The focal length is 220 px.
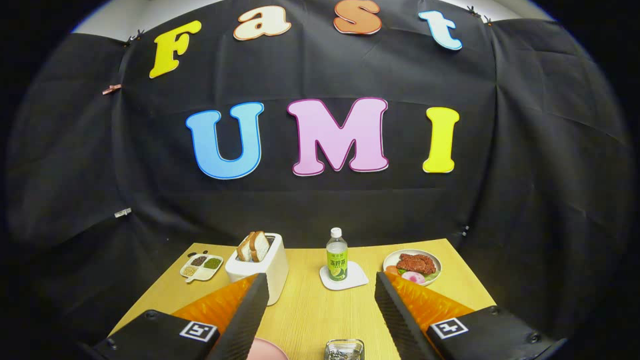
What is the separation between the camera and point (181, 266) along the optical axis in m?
0.70

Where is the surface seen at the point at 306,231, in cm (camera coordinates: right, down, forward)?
(-5.7, 24.2, 87.0)

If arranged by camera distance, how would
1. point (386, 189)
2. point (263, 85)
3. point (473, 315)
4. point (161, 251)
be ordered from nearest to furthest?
1. point (473, 315)
2. point (263, 85)
3. point (386, 189)
4. point (161, 251)

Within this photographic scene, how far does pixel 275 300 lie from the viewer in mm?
527

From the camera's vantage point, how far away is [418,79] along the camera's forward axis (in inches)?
25.93

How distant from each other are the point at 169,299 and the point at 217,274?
0.746 feet

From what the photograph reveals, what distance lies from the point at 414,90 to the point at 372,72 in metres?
0.17

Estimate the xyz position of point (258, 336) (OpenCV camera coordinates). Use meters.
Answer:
(-0.161, 0.451, 0.400)

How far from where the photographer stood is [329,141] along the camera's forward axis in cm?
74.4

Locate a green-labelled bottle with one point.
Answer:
(337, 255)

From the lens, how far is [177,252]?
96.0cm

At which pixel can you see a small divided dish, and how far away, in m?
[201,266], 0.688 m

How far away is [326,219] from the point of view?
0.85m

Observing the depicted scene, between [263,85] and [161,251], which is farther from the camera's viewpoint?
[161,251]

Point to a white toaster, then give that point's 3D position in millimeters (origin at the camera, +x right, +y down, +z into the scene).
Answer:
[260,267], at (-152, 250, 494)

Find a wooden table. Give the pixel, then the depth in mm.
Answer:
[305,318], 467 mm

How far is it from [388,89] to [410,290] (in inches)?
29.41

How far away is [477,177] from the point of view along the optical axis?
762 millimetres

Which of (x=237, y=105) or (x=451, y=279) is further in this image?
(x=237, y=105)

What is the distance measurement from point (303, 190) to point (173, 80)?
0.80 metres

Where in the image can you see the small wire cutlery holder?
[343,353]

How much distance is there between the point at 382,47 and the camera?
63.2 centimetres
